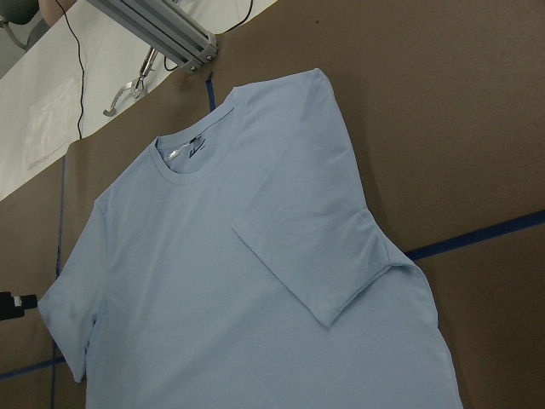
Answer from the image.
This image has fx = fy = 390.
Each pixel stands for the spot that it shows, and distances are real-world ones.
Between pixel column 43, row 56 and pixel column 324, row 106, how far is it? About 1227 millimeters.
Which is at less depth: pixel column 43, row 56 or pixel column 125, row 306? Pixel column 125, row 306.
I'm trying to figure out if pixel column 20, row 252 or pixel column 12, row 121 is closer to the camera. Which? Pixel column 20, row 252.
